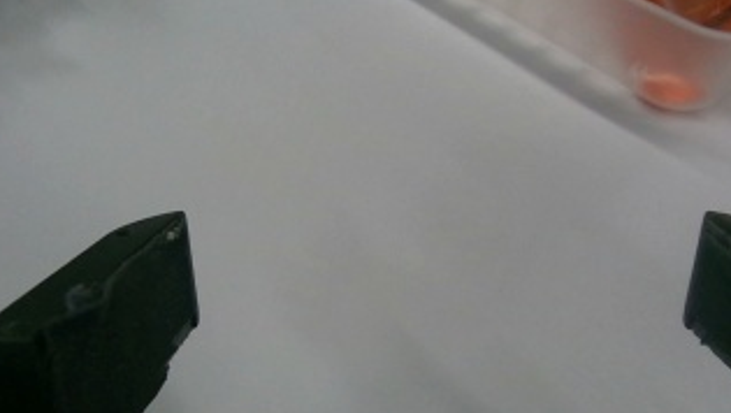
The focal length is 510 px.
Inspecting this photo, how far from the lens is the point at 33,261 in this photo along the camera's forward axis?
0.711 ft

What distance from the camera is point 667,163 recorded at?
0.215m

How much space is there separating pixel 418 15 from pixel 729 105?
16.9 cm

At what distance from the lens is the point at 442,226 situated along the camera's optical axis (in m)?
0.208

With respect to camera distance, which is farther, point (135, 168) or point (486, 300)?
point (135, 168)

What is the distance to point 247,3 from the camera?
311 millimetres

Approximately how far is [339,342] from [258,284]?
0.136ft

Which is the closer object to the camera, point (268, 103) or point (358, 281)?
point (358, 281)

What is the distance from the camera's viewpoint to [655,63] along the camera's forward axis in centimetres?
21.2

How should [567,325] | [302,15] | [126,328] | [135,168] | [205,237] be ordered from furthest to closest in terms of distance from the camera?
[302,15], [135,168], [205,237], [567,325], [126,328]

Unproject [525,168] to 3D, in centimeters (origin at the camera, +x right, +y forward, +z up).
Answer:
(7.1, 22.1, 1.7)

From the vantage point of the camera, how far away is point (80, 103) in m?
0.269

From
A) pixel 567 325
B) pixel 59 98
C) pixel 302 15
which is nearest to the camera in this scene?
pixel 567 325

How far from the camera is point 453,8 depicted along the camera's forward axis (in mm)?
292

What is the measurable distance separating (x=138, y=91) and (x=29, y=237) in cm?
9.2

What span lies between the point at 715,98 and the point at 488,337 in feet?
0.502

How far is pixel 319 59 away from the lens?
27.6cm

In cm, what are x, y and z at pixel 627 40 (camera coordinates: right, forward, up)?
(11.6, 21.5, 7.4)

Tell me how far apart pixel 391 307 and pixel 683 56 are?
0.158m

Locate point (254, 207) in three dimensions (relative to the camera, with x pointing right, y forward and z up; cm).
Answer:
(-4.8, 22.3, 0.0)

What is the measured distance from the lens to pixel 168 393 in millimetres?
181

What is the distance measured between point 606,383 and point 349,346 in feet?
0.295
